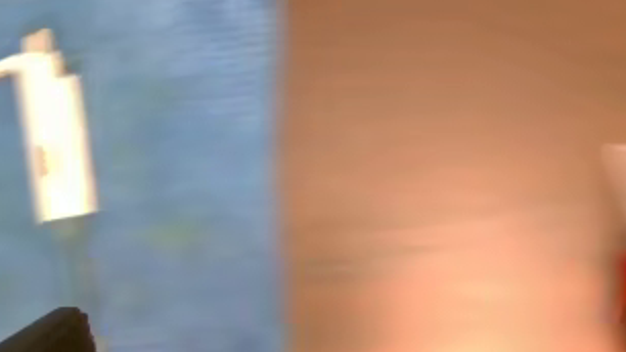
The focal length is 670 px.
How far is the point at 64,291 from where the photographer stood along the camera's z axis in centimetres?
50.1

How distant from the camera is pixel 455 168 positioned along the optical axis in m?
0.510

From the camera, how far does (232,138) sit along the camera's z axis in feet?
1.680

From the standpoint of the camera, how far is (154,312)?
1.637ft

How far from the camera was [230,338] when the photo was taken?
49.6cm

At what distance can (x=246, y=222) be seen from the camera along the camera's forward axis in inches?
19.90

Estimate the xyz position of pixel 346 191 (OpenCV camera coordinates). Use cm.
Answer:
(2.7, 1.1, 50.9)

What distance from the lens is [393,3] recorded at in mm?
527

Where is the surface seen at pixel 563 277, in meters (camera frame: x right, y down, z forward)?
(0.190, 0.076, 0.499)

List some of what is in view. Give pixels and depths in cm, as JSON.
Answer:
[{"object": "pipette", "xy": [56, 136], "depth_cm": 51.4}, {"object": "cloth", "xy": [187, 226], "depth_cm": 50.6}]

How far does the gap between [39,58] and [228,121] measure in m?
0.155

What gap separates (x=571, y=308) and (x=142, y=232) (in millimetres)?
325

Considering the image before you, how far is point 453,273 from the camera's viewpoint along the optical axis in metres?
0.501

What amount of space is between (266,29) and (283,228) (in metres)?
0.156

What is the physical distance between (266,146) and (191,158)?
0.058m
